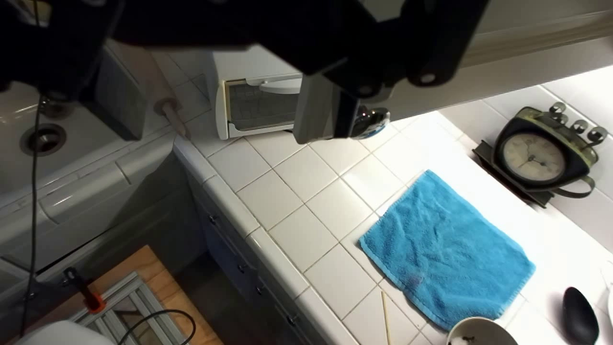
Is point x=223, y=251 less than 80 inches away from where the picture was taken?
Yes
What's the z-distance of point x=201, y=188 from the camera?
30.9 inches
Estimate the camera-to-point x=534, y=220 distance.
33.0 inches
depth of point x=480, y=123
35.9 inches
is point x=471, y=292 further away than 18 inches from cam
Yes
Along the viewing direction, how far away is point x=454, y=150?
36.4 inches
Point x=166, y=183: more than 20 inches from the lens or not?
Yes
